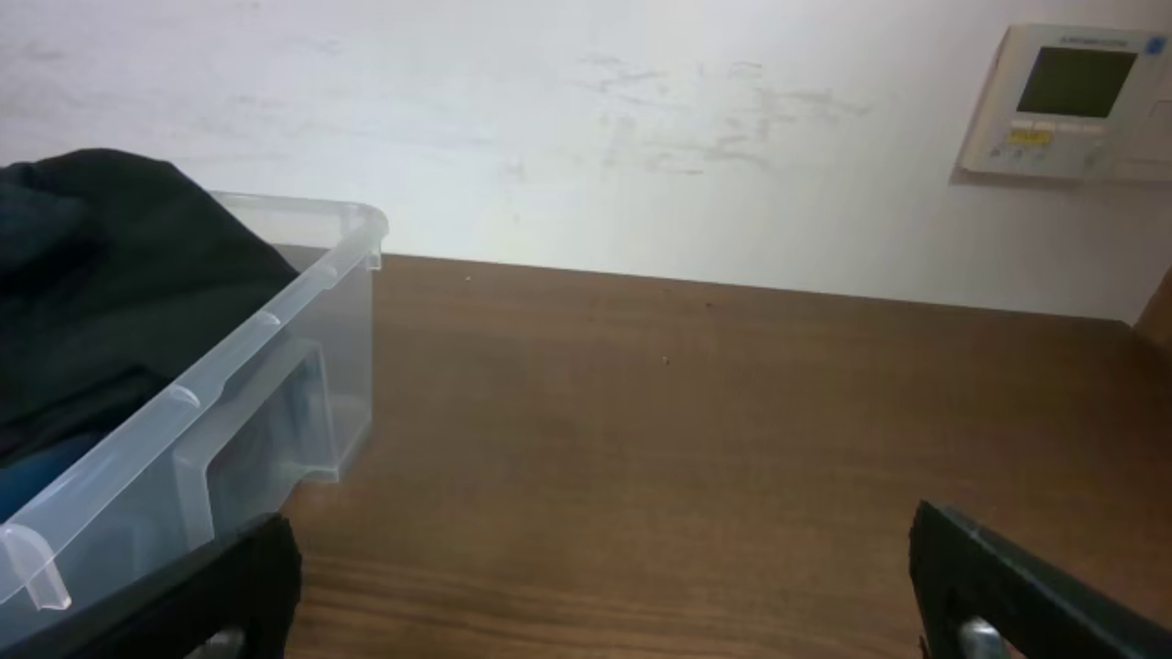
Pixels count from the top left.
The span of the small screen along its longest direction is 3.1in.
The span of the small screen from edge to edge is 2.2in.
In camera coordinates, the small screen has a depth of 20.3in.
